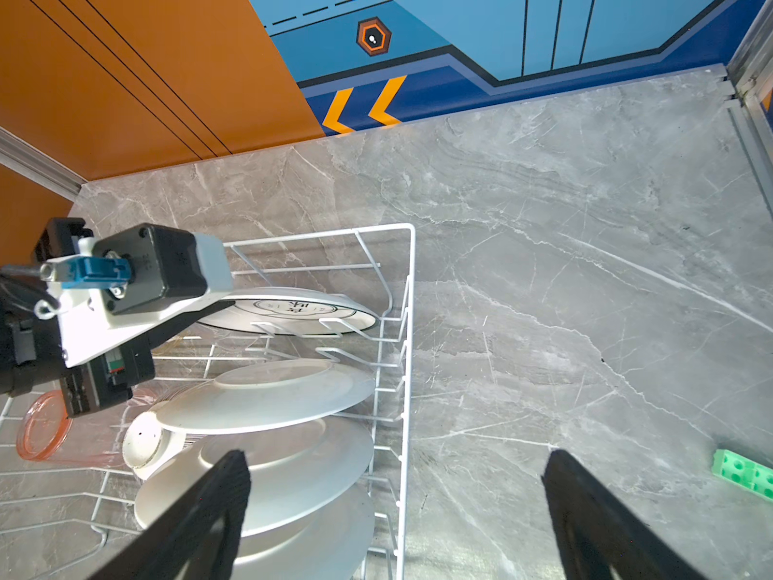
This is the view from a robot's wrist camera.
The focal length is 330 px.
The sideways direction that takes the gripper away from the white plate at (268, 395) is right.
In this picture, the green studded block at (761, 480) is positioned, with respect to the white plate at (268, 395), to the right.
